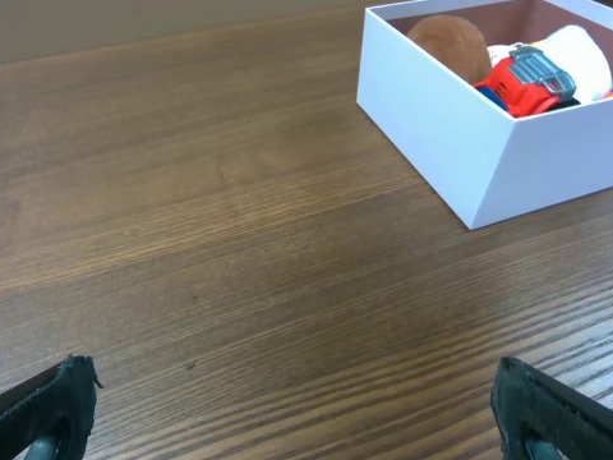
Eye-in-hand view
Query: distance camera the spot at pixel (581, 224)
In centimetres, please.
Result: 31.1 centimetres.
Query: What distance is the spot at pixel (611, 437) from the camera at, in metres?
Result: 0.062 metres.
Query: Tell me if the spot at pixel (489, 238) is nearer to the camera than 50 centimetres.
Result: Yes.
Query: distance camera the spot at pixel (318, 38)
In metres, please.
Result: 0.529 metres.
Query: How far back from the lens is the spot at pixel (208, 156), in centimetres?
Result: 36.6 centimetres.
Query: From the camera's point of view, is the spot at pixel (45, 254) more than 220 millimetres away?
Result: Yes.
